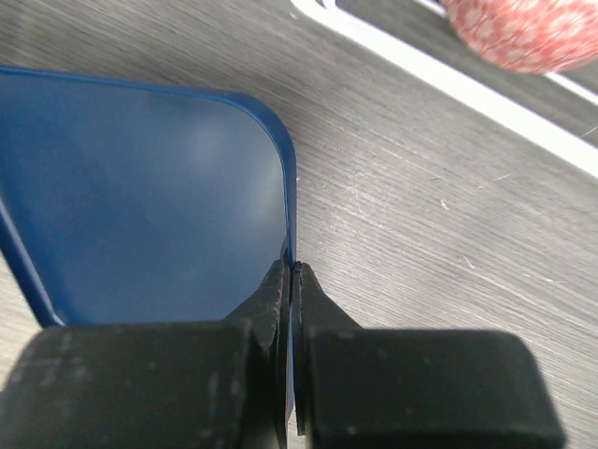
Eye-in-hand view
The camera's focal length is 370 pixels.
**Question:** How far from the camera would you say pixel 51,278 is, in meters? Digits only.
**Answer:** 0.244

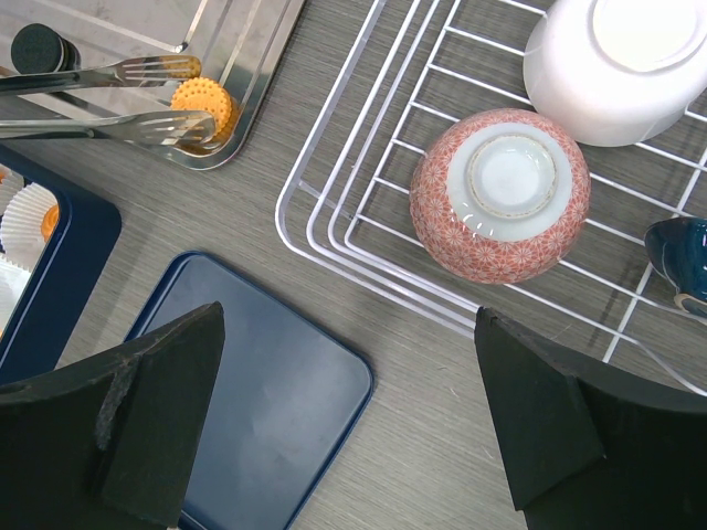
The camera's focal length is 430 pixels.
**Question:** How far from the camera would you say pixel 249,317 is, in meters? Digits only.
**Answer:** 0.334

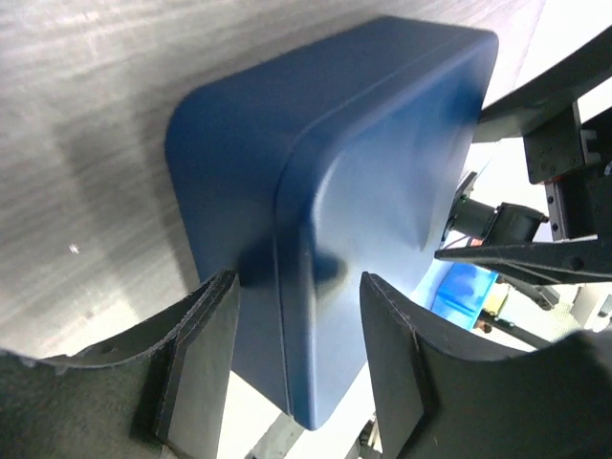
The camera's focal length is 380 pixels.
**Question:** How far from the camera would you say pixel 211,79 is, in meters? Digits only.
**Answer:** 0.140

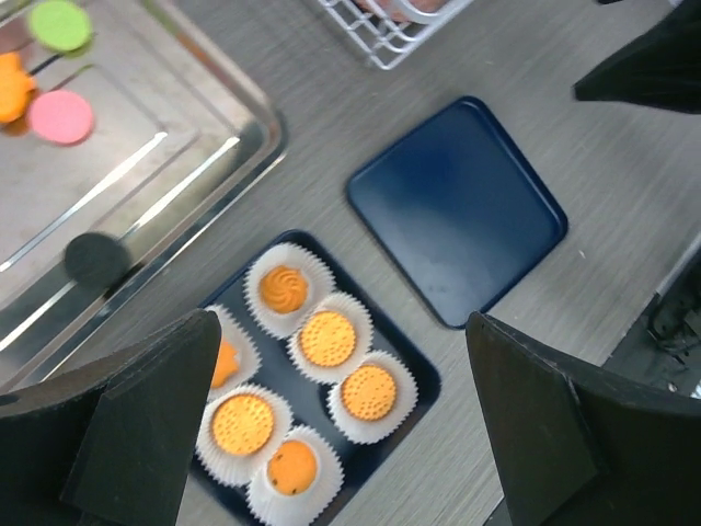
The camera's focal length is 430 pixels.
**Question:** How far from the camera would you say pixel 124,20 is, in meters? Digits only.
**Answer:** 0.379

